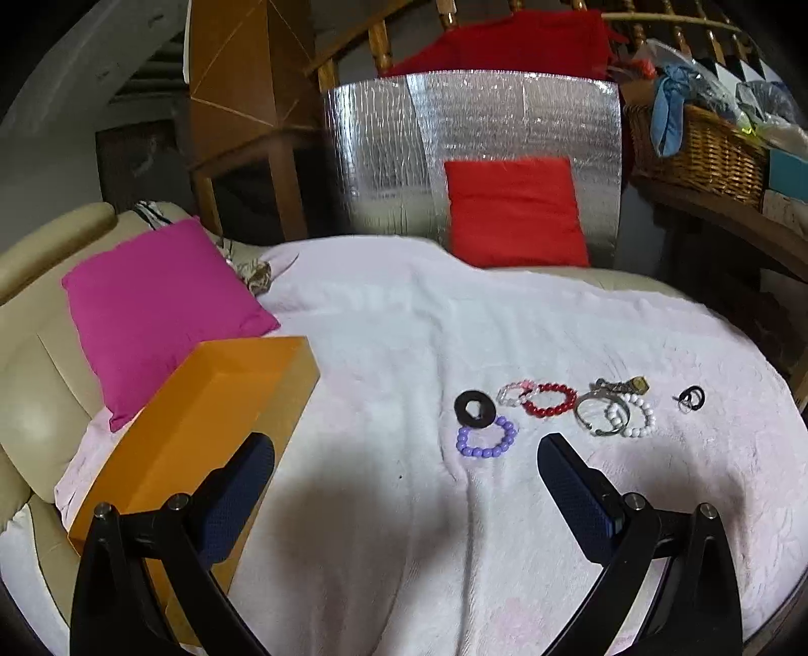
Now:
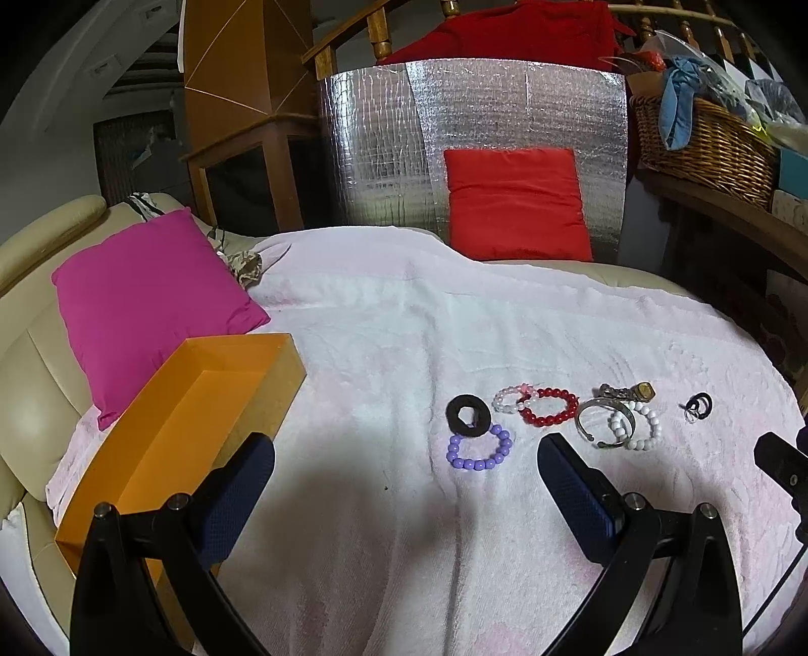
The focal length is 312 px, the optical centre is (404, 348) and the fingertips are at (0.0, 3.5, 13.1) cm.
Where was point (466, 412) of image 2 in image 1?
[473, 405]
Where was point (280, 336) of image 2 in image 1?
[295, 338]
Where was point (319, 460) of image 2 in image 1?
[335, 454]
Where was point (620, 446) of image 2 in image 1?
[616, 433]
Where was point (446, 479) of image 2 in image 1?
[457, 466]
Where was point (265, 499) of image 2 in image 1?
[284, 492]
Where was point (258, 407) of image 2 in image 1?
[276, 405]
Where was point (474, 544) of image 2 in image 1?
[486, 525]
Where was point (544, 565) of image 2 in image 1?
[552, 544]
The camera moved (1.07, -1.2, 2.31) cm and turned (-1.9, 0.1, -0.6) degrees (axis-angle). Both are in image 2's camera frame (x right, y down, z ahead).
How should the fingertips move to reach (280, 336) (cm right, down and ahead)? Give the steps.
In image 1: (295, 338)
Lens distortion: too large to triangulate
Depth ≈ 34.6 cm
Right of the camera ≈ -14.6 cm
Down from the camera ≈ -1.4 cm
Offset = (right, down, depth) - fingertips = (-14.6, -1.4, 34.6) - (0.0, 3.5, 13.1) = (-14.6, -4.9, 21.5) cm
Would closing now pinch that exact spot? no
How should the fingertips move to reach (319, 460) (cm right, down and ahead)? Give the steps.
In image 1: (335, 454)
Lens distortion: too large to triangulate
Depth ≈ 27.5 cm
Right of the camera ≈ -8.0 cm
Down from the camera ≈ 10.7 cm
Offset = (right, down, depth) - fingertips = (-8.0, 10.7, 27.5) - (0.0, 3.5, 13.1) = (-8.0, 7.2, 14.4) cm
Would closing now pinch that exact spot? no
